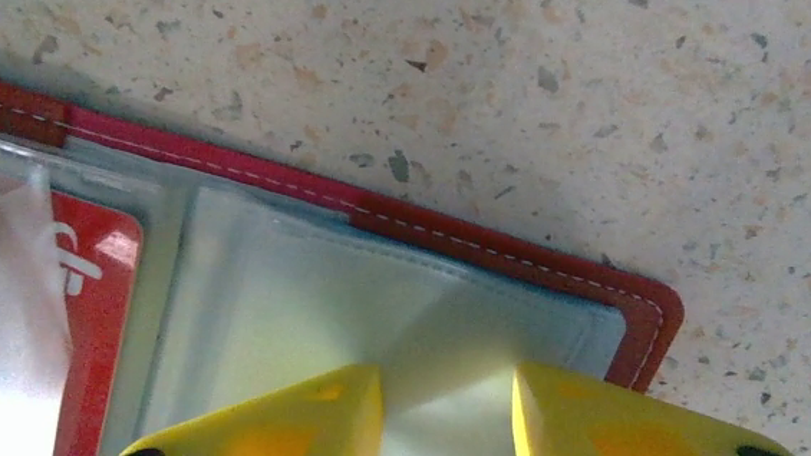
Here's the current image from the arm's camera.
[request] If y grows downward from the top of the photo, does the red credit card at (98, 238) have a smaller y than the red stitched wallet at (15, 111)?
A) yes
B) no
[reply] B
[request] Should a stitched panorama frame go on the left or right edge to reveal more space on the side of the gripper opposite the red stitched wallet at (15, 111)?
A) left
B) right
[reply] B
